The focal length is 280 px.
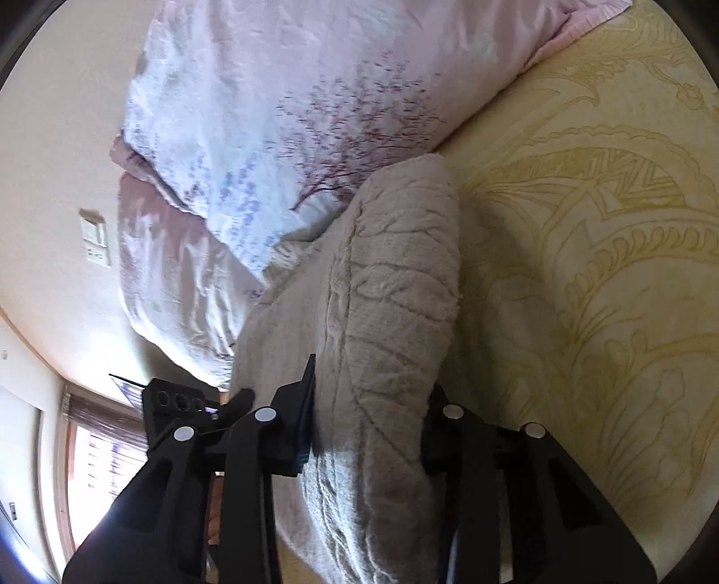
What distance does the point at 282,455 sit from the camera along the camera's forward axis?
0.219 feet

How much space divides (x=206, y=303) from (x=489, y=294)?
0.421 meters

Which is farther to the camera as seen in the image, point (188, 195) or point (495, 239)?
point (188, 195)

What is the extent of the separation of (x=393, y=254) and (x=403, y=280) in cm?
1.1

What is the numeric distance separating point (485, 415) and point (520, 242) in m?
0.077

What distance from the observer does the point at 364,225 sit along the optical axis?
110mm

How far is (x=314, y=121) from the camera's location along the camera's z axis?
15.4 cm

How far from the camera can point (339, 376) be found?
0.285ft

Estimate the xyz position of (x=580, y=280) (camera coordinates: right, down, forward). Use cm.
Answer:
(8.3, -0.4, 7.9)

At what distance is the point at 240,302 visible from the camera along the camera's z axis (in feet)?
1.212

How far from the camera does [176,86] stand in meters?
0.160

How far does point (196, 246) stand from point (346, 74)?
0.316 meters

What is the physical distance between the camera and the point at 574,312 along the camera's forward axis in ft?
0.259

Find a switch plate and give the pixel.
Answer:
(95, 242)

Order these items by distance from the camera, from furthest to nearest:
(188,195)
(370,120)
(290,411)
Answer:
(188,195) → (370,120) → (290,411)

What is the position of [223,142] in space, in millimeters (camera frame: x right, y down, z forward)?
(-109, -121, 181)

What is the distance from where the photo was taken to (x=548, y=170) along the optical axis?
0.099m

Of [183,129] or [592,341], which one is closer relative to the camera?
[592,341]
